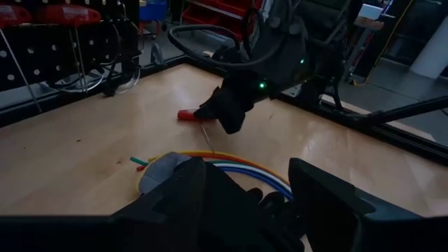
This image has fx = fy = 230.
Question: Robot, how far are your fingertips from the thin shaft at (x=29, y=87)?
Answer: The thin shaft at (x=29, y=87) is 14.8 in away.

